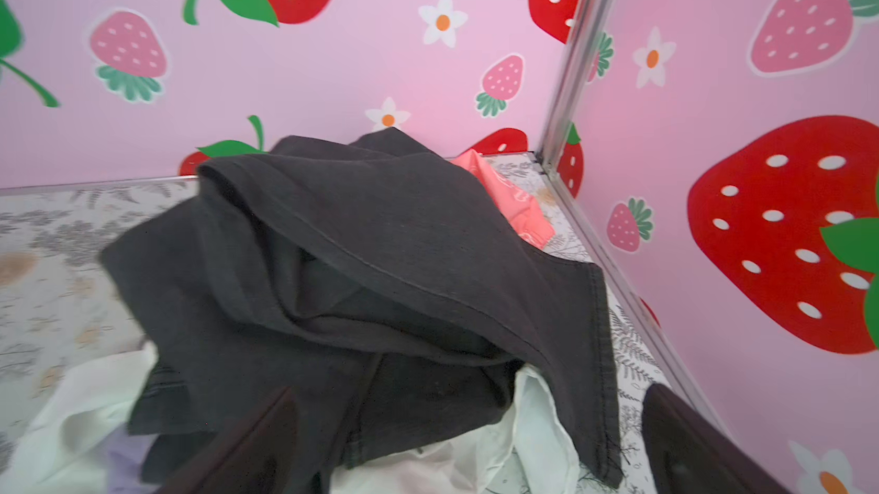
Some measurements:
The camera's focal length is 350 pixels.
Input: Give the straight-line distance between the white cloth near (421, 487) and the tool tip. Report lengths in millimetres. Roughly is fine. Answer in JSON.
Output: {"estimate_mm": 151}
